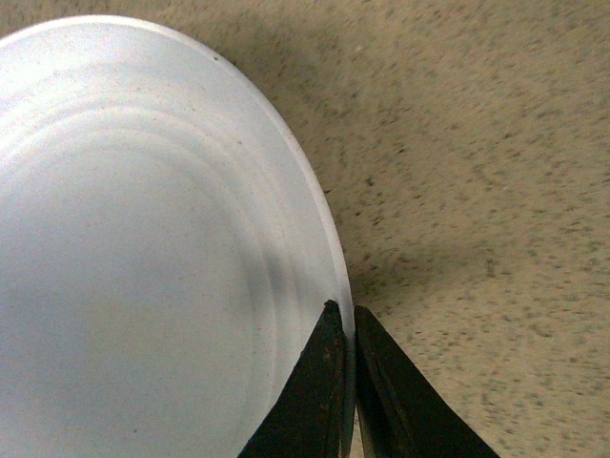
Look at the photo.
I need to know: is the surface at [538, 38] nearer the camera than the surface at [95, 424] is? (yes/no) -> no
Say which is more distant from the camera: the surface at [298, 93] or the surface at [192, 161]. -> Comparing the surface at [298, 93] with the surface at [192, 161], the object at greater depth is the surface at [298, 93].
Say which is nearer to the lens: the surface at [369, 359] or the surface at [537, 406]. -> Comparing the surface at [369, 359] with the surface at [537, 406], the nearer to the camera is the surface at [369, 359].
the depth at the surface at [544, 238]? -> The distance between the lens and the surface at [544, 238] is 16.2 centimeters.
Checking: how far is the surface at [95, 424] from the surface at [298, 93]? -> The actual distance between the surface at [95, 424] and the surface at [298, 93] is close to 15.7 centimeters.
